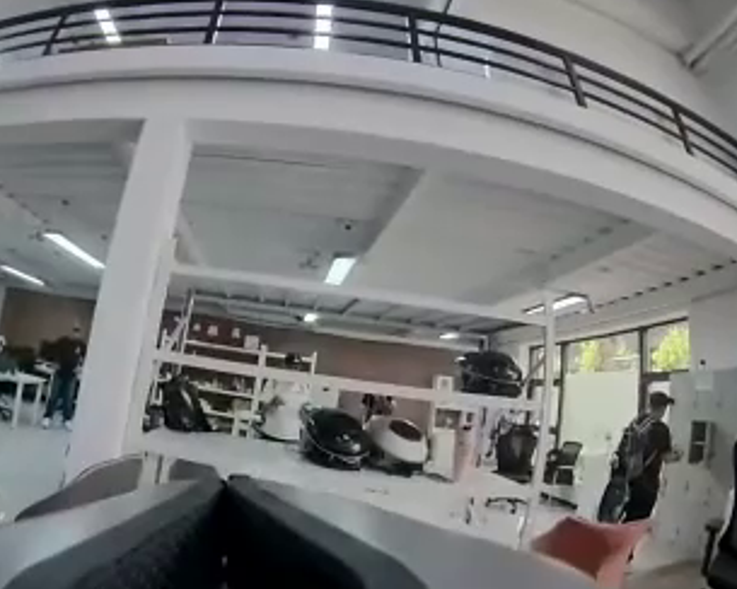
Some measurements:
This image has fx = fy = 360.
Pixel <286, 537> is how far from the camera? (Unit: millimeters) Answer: approx. 76 mm
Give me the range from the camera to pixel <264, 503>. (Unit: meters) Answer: approx. 0.085 m
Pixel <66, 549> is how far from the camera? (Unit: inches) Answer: approx. 1.7 in
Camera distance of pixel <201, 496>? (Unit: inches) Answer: approx. 3.3 in
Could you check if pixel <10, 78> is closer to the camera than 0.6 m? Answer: no
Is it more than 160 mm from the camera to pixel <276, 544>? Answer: no
